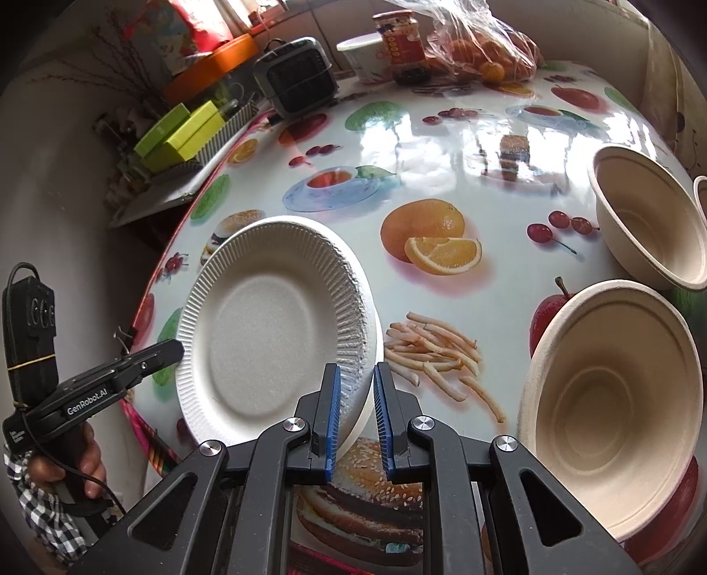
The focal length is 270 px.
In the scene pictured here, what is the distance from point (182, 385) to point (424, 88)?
1.542 feet

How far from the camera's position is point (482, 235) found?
0.176 meters

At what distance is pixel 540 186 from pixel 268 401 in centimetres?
26.2

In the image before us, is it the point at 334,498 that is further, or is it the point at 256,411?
the point at 256,411

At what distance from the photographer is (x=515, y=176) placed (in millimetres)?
187

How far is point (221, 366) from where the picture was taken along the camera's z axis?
0.177 metres

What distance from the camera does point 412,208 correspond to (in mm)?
208

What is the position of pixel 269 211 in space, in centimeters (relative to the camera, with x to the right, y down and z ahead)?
(-9.0, -9.7, 27.5)

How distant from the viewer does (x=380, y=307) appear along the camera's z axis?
0.590 ft

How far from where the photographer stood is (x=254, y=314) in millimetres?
176

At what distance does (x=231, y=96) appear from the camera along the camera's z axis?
0.503 m

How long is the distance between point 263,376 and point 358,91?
46.4 cm

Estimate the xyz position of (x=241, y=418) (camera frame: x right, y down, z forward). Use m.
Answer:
(-0.074, 0.078, 0.159)

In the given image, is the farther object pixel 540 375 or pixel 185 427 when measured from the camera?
pixel 185 427

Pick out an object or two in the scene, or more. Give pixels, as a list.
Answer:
- checked sleeve (31, 495)

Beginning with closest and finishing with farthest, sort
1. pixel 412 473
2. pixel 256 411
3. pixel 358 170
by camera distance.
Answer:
pixel 412 473
pixel 256 411
pixel 358 170

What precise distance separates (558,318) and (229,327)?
0.201 m

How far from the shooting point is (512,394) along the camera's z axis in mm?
127
